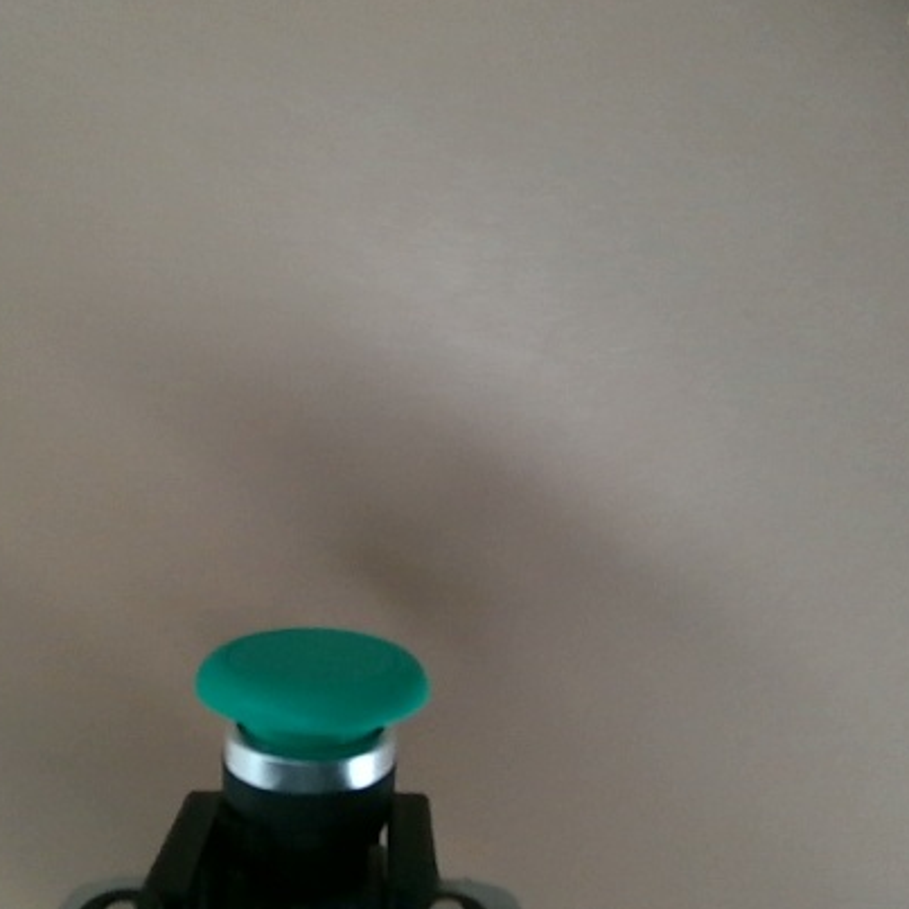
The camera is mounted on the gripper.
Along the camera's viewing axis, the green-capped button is six inches out.
